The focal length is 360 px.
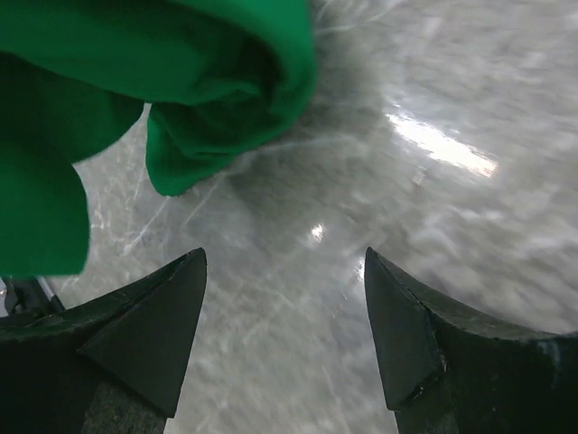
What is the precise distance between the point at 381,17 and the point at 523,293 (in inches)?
6.53

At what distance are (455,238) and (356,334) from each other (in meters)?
0.079

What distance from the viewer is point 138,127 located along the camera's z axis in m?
0.325

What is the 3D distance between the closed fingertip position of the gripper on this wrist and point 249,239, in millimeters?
106

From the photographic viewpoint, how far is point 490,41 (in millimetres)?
173

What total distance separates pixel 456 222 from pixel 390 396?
0.103 m

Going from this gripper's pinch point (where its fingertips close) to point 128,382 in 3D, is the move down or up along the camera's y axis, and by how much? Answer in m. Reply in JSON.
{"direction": "down", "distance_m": 0.020}

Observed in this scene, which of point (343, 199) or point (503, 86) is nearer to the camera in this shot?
point (503, 86)

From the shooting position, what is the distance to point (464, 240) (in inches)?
7.00

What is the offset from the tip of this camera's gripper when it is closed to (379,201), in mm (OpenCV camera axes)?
(53, -27, 53)

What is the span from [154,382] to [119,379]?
2.1 centimetres

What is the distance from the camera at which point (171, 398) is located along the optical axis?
0.361ft

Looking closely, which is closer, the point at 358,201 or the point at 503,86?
the point at 503,86

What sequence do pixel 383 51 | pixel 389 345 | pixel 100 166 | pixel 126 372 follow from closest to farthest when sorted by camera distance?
pixel 126 372 → pixel 389 345 → pixel 383 51 → pixel 100 166

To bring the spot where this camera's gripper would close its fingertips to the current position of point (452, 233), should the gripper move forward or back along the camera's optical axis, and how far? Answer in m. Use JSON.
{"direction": "forward", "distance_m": 0.032}

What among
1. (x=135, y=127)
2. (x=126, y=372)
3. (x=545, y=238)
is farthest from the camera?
(x=135, y=127)

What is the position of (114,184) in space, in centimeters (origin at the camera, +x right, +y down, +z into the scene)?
(-17.8, -3.0, 34.5)

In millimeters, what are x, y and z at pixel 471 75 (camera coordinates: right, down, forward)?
(89, -71, 178)

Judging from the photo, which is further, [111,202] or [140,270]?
[111,202]

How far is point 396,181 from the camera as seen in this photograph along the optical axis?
197 millimetres

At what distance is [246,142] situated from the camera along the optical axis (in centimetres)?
23.5

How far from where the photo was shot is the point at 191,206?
0.936 ft

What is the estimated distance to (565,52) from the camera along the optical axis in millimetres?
158

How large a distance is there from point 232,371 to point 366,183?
0.166m

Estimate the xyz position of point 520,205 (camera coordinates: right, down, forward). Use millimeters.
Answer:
(106, -5, 165)

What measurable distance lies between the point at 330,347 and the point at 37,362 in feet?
0.600

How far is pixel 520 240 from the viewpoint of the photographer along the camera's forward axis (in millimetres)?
165
